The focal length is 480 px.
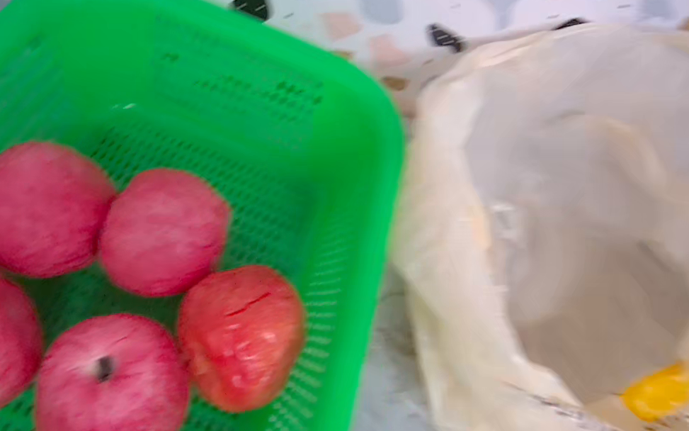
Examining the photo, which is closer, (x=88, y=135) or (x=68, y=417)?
(x=68, y=417)

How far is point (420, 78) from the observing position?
0.444 metres

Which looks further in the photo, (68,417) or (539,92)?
(539,92)

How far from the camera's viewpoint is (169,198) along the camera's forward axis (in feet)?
0.902

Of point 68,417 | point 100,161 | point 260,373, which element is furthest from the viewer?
point 100,161

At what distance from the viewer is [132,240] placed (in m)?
0.263

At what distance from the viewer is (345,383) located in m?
0.235

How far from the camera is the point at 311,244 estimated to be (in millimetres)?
355

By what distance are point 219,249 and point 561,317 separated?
289 millimetres

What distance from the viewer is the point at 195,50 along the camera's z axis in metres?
0.331

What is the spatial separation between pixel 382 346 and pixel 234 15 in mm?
245

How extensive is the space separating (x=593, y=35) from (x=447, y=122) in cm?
16.9

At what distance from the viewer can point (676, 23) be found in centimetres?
41.4

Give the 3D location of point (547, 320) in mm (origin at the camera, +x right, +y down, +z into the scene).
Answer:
(166, 80, 402)

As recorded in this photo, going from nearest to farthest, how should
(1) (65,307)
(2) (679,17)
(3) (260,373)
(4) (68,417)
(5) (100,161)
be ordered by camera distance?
(4) (68,417) → (3) (260,373) → (1) (65,307) → (5) (100,161) → (2) (679,17)

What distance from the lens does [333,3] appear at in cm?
37.1

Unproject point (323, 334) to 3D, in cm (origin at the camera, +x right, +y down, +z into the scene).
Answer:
(-1.2, 6.0, 26.0)

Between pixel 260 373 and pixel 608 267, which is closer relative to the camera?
pixel 260 373

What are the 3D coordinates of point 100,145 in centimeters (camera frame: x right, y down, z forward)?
(-18.8, -5.0, 35.6)

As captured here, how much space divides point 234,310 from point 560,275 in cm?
30.0

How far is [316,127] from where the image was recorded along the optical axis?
14.01 inches

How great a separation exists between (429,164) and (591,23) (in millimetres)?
215

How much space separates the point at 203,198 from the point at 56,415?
126mm
